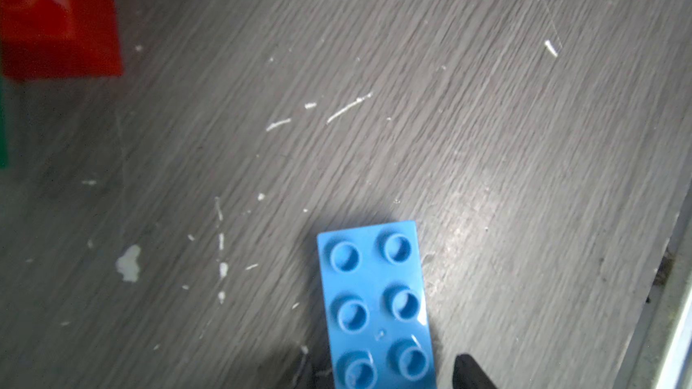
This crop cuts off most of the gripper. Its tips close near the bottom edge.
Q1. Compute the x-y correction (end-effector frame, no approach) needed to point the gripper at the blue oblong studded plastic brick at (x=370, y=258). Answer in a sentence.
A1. Along its own axes, the gripper should go toward the blue oblong studded plastic brick at (x=370, y=258) by 0.3 cm to the left and 4.0 cm up.

